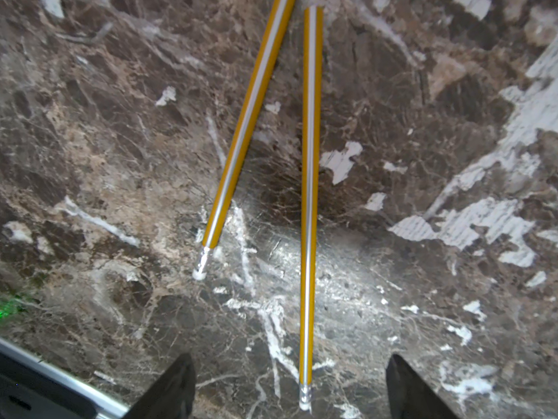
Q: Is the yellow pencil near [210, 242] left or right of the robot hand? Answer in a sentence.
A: To line up with the yellow pencil near [210, 242], the gripper must shift left.
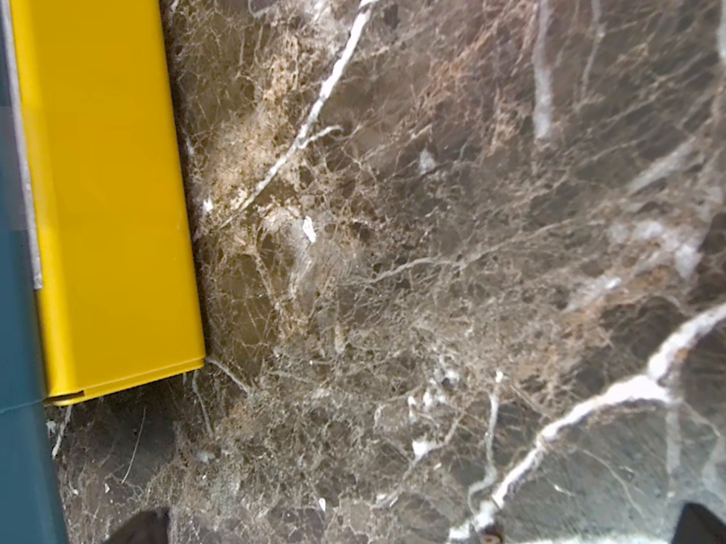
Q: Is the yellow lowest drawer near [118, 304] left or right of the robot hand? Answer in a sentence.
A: To line up with the yellow lowest drawer near [118, 304], the gripper must shift left.
